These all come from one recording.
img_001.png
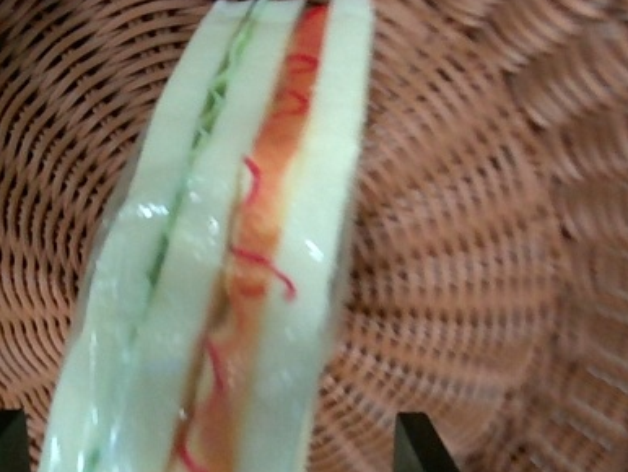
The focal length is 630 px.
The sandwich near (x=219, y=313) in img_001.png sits 0.124 m from the camera.
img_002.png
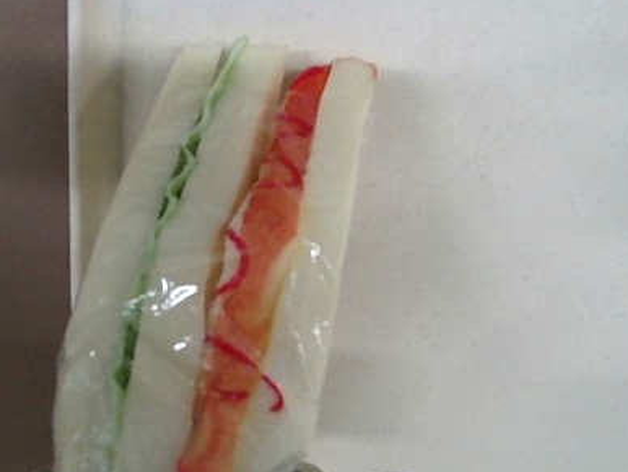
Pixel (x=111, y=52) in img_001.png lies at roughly 0.195 m from the camera.
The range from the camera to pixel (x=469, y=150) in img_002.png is 0.175 m.
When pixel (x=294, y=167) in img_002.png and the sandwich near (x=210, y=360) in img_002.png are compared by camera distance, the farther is pixel (x=294, y=167) in img_002.png.
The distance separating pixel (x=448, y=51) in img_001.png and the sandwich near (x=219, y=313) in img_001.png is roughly 0.110 m.
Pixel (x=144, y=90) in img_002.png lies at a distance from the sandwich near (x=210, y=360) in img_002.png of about 0.092 m.
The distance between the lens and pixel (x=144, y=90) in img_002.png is 0.173 m.
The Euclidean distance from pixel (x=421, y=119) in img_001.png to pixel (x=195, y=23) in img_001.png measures 0.074 m.
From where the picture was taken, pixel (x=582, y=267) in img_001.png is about 0.199 m away.
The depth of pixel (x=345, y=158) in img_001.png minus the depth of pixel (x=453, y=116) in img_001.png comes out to -0.048 m.
